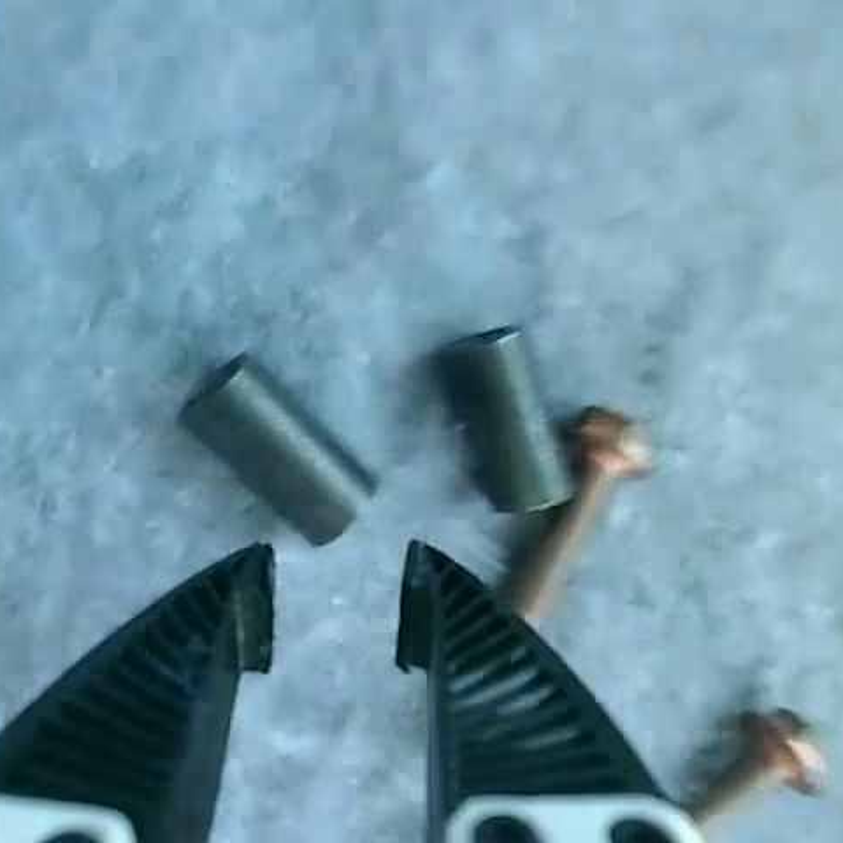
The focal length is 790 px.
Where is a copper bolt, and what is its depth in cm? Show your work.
Position in the image: (617, 446)
Edge pixels: (538, 618), (627, 419)
Span in the image = sqrt((627 - 538)^2 + (618 - 419)^2) = 218 px
Actual span ≈ 4.4 cm
Depth = focal length * actual span / span in the image = 790 * 4.4 / 218 = 15.9 cm
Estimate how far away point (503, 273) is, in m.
0.163
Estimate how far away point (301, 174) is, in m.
0.149
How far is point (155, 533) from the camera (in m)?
0.144
